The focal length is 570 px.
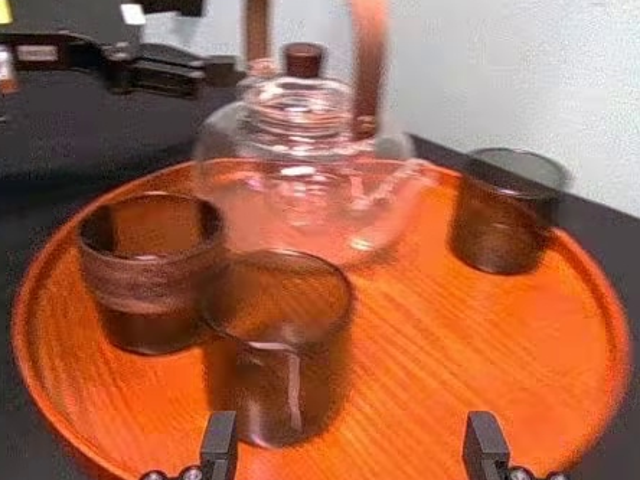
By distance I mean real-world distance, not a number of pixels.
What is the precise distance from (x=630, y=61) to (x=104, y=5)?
364 mm

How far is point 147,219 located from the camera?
312 mm

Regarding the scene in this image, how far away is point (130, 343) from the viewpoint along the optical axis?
27.8 cm

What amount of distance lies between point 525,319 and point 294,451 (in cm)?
15.7

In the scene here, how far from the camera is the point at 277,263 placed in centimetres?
26.1

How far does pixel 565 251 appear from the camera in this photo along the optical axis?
0.365 metres

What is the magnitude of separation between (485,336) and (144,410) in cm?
17.7

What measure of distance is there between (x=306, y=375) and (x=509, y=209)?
179 millimetres

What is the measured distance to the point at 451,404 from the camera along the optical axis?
0.262 meters

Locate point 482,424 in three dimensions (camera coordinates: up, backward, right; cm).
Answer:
(-5.5, -16.6, 4.8)

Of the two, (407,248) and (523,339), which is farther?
(407,248)

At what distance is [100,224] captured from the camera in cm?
29.2

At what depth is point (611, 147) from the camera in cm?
44.4

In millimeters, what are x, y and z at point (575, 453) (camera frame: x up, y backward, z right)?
(-86, -222, 103)

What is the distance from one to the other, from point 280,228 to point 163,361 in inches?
3.81

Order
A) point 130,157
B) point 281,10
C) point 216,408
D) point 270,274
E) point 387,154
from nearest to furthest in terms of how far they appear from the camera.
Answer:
point 216,408
point 270,274
point 387,154
point 130,157
point 281,10

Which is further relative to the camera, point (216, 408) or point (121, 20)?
point (121, 20)

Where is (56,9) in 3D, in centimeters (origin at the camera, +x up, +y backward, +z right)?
(13.2, -33.1, -15.1)

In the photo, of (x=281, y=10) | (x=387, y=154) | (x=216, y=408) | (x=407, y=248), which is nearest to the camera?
(x=216, y=408)

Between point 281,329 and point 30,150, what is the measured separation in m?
0.346

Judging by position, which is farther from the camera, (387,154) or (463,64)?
(463,64)

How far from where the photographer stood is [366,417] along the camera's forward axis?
254 mm

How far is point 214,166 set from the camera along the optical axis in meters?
0.337
